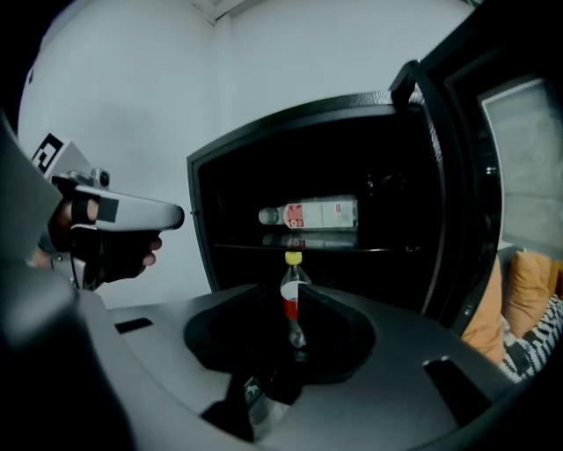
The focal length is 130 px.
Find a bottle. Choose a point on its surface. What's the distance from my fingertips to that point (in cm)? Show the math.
Where the fingertips would meet: at (273, 283), depth ≈ 10.7 cm
Bottle: at (318, 213), depth ≈ 21.1 cm
Ahead = object depth − fingertip depth = 21.1 − 10.7 = 10.4 cm
Right of the fingertips ≈ 6.5 cm
Down from the fingertips ≈ -6.4 cm
Total distance = √(ahead² + right² + down²) = √(10.4² + 6.5² + (-6.4)²) = 13.8 cm
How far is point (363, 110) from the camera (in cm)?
10.4
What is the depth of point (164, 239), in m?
0.416
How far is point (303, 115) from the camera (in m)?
0.130
